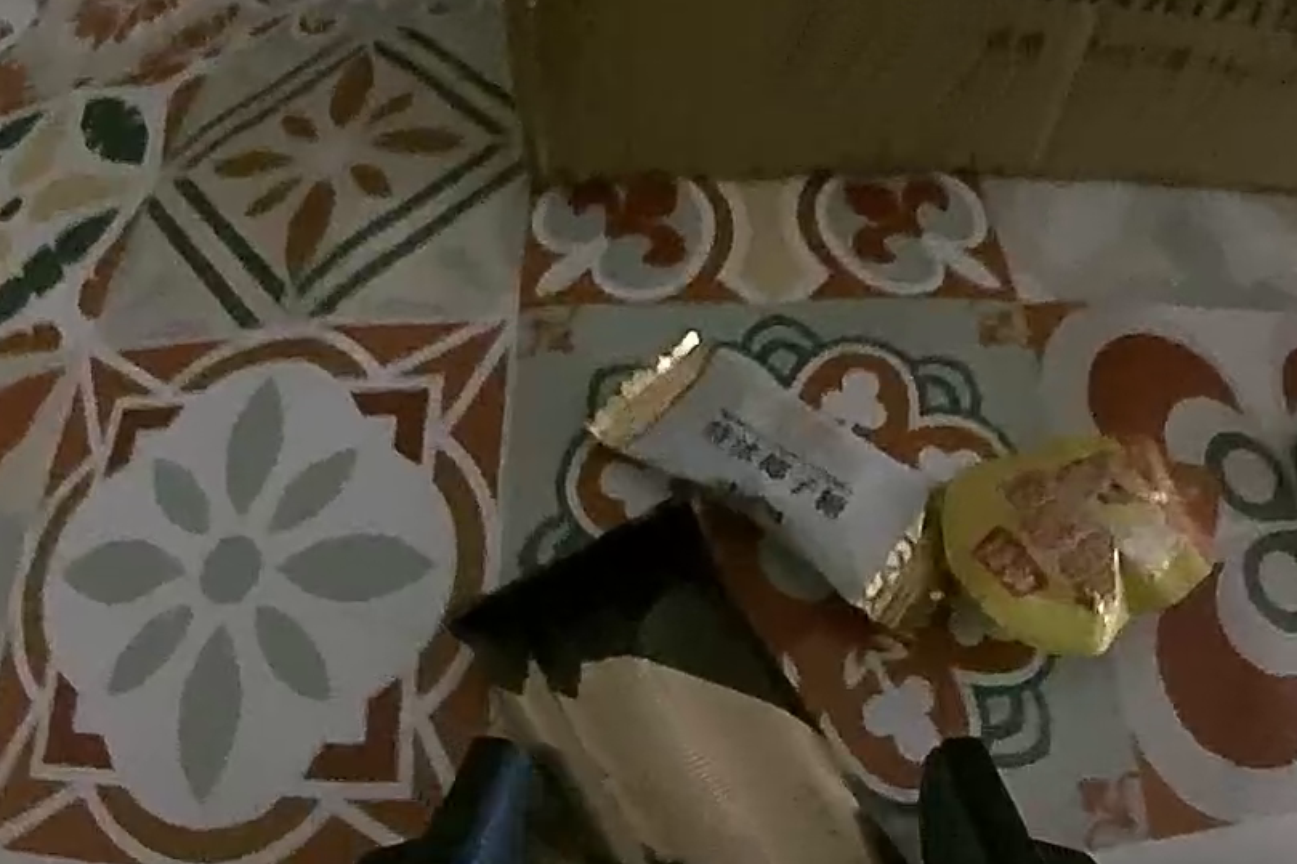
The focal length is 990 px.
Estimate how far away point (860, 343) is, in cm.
16.7
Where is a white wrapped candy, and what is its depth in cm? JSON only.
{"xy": [784, 473], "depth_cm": 14.1}
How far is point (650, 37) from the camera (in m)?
0.152
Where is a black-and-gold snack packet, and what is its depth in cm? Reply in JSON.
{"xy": [720, 834], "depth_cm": 11.5}
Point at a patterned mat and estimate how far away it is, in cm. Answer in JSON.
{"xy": [225, 544], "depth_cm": 14.4}
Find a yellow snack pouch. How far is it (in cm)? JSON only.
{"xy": [1066, 544], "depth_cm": 12.8}
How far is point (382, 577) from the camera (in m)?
0.142
